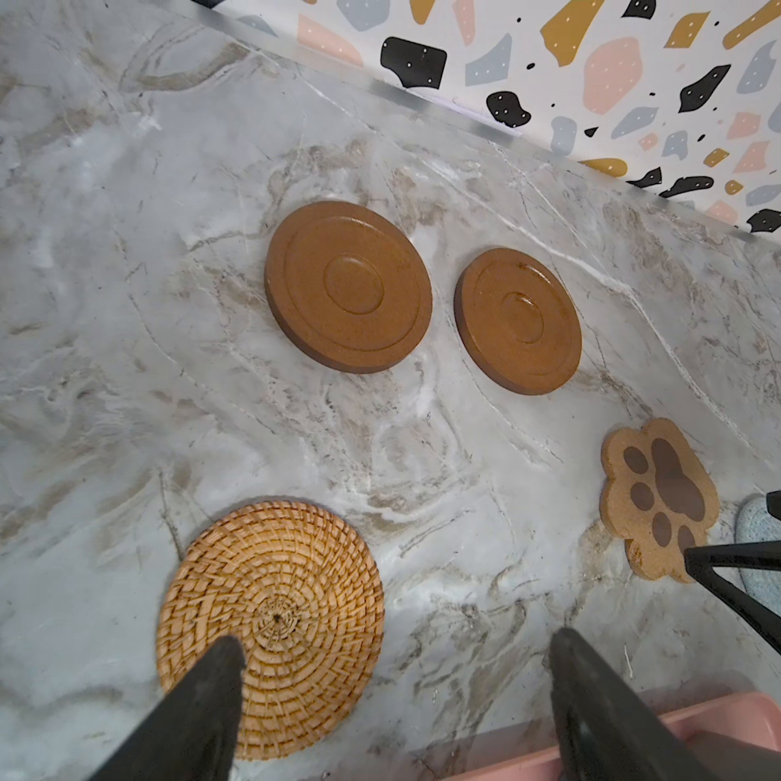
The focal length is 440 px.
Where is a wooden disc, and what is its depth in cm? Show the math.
Pixel: (347, 286)
Edges: (282, 222), (411, 350)
Span in pixels = √((411 - 282)² + (350 - 222)²) = 182 px
Physical span ≈ 10.7 cm
Depth = focal length · physical span / span in pixels = 440 · 10.7 / 182 = 25.9 cm
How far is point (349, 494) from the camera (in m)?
0.245
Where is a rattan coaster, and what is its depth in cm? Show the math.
Pixel: (278, 578)
Edges: (189, 547), (357, 699)
Span in pixels = √((357 - 189)² + (699 - 547)²) = 227 px
Physical span ≈ 10.7 cm
Depth = focal length · physical span / span in pixels = 440 · 10.7 / 227 = 20.7 cm
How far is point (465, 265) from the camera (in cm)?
33.1
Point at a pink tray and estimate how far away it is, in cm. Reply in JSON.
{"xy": [747, 717], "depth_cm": 30.8}
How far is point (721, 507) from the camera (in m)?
0.370
